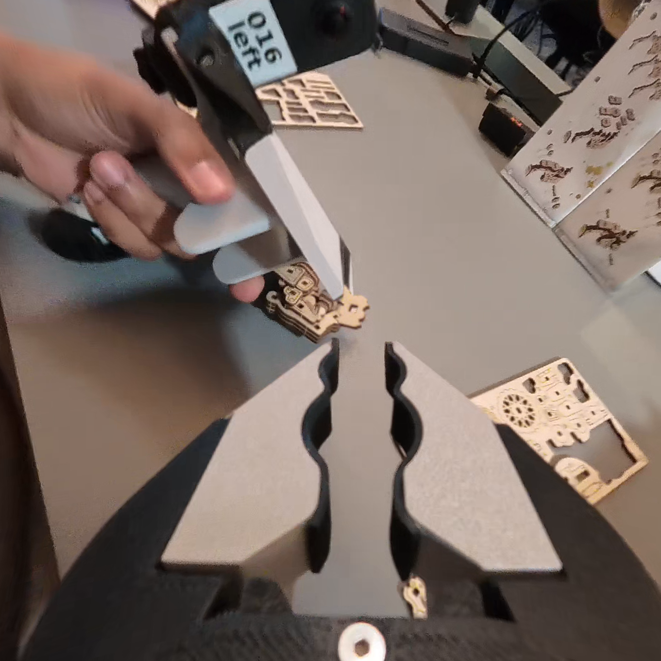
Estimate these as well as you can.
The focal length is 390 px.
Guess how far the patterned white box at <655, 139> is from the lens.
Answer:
Its depth is about 13 inches.
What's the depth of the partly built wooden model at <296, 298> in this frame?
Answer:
About 9 inches from the camera.
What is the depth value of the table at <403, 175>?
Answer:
Approximately 15 inches.
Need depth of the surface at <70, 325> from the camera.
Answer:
About 9 inches.
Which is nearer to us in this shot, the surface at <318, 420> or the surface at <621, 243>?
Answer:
The surface at <318, 420> is nearer.
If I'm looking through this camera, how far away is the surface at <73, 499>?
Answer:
7 inches, roughly.
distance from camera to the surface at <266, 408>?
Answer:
It's 4 inches away.
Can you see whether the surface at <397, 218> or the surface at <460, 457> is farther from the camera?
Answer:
The surface at <397, 218>.
